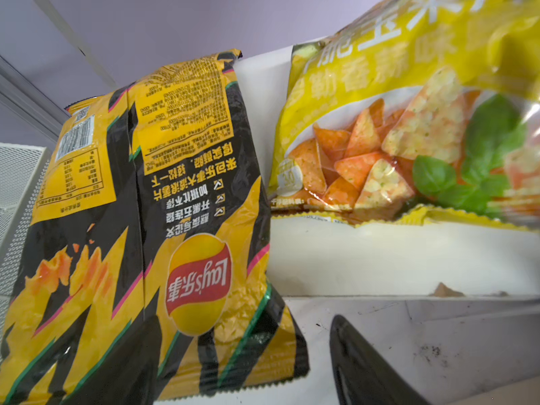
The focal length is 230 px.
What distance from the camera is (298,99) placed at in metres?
0.122

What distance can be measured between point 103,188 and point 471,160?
189mm

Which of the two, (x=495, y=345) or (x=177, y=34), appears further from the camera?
(x=177, y=34)

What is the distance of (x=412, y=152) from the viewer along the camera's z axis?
10.1 centimetres

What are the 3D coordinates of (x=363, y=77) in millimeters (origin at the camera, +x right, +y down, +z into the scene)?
(42, -53, 107)

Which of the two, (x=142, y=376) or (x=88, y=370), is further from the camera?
(x=88, y=370)

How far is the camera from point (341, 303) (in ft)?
0.844

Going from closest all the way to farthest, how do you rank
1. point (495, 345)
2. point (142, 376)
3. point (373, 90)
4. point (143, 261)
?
point (142, 376)
point (373, 90)
point (143, 261)
point (495, 345)

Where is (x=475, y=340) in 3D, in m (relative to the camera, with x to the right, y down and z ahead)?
(0.182, 0.116, 0.226)

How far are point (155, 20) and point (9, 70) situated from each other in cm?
21.0

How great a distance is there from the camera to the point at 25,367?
0.363ft

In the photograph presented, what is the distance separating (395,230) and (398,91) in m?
0.060

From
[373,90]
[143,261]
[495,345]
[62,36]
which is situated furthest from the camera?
[62,36]

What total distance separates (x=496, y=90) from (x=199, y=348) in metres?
0.141

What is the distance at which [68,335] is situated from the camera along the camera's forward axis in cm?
11.7

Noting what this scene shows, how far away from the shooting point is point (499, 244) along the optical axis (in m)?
0.109

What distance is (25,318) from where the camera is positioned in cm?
12.0

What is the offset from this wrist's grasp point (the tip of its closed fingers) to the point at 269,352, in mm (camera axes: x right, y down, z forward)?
(10, 5, -5)

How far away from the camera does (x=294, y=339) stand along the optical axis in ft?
0.290

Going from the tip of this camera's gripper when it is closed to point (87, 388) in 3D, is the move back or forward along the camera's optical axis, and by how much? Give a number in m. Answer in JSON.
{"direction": "back", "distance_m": 0.038}

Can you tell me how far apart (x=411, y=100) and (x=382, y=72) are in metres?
0.017

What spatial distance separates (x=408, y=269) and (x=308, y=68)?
104mm

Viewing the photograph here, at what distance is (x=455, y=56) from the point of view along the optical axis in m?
0.088

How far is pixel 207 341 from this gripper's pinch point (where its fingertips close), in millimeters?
19

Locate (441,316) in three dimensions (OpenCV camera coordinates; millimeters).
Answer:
(163, 102, 238)

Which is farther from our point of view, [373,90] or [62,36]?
[62,36]

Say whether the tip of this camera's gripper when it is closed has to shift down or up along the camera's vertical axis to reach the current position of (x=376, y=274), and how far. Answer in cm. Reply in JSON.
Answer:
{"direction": "up", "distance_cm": 1.8}
